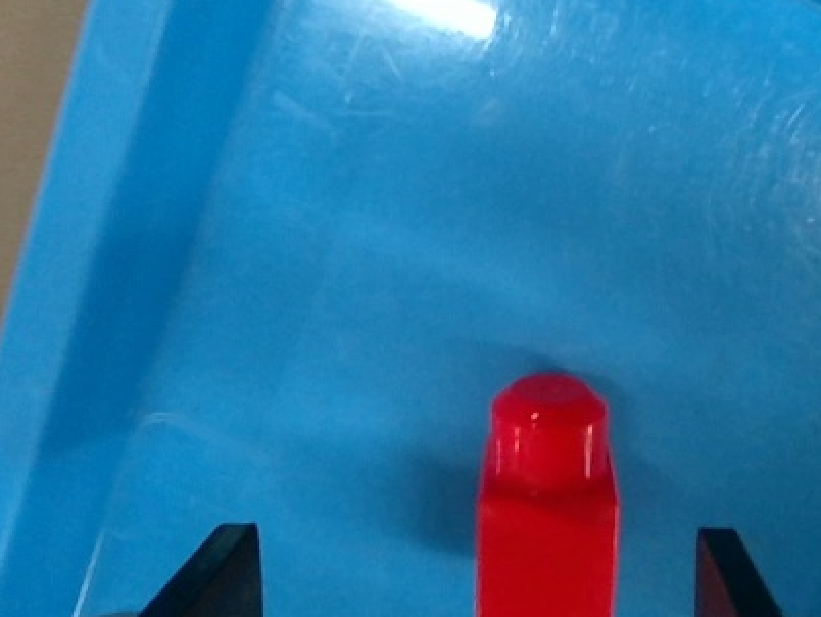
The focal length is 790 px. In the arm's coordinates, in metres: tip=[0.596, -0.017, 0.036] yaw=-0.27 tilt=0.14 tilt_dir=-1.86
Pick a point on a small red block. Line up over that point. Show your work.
Small red block: pixel (550, 515)
Spot straight below the gripper: (479, 561)
Error right in the picture ~ 0.016 m
Error up in the picture ~ 0.011 m
Picture right, in the arm's axes = (cos(yaw), sin(yaw)) = (cos(-0.27), sin(-0.27)) = (0.964, -0.267)
Picture up, in the arm's axes = (-sin(yaw), cos(yaw)) = (0.267, 0.964)
Move = error right * picture right + error up * picture up = 0.016 * (0.964, -0.267) + 0.011 * (0.267, 0.964) = (0.018, 0.006) m
Goal = tip + move = (0.596, -0.017) + (0.018, 0.006) = (0.614, -0.011) m
Distance to move = sqrt(0.018**2 + 0.006**2) = 0.019 m
Lined up to begin with (within 0.02 m)? 0.019 < 0.02, so yes
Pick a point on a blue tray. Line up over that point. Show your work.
Blue tray: pixel (685, 86)
Spot straight below the gripper: (479, 561)
Error right in the picture ~ 0.048 m
Error up in the picture ~ 0.098 m
Picture right, in the arm's axes = (cos(yaw), sin(yaw)) = (cos(-0.27), sin(-0.27)) = (0.964, -0.267)
Picture up, in the arm's axes = (-sin(yaw), cos(yaw)) = (0.267, 0.964)
Move = error right * picture right + error up * picture up = 0.048 * (0.964, -0.267) + 0.098 * (0.267, 0.964) = (0.072, 0.082) m
Goal = tip + move = (0.596, -0.017) + (0.072, 0.082) = (0.668, 0.065) m
Distance to move = sqrt(0.072**2 + 0.082**2) = 0.109 m
Lined up to begin with (within 0.02 m)? 0.109 >= 0.02, so no
